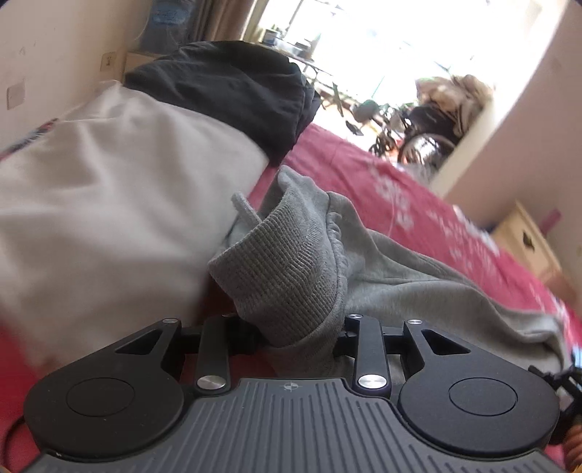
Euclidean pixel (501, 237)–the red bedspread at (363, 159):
53 inches
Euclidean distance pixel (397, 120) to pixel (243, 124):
73 inches
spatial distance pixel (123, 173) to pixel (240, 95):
9 inches
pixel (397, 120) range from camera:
70 inches
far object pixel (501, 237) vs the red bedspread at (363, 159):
pixel (501, 237)
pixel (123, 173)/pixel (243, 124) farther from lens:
pixel (243, 124)
